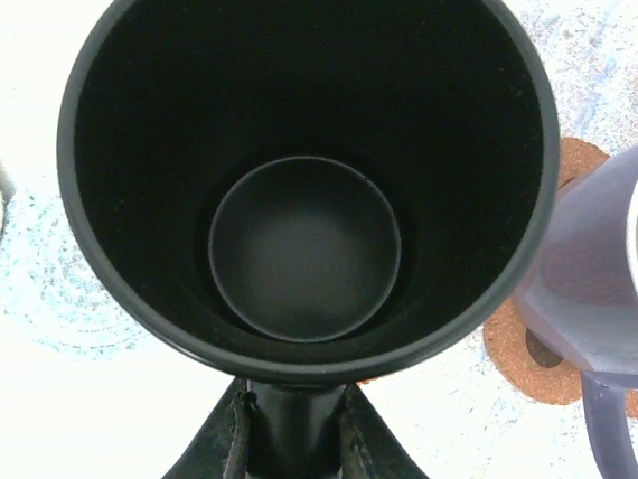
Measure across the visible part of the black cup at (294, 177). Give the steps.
True size ≈ 7.7 cm
Endpoints: (59, 177), (556, 177)
Size in the image = 556 - 59 = 497 px
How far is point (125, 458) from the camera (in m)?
0.20
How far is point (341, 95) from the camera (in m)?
0.11
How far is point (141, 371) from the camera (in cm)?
20.5
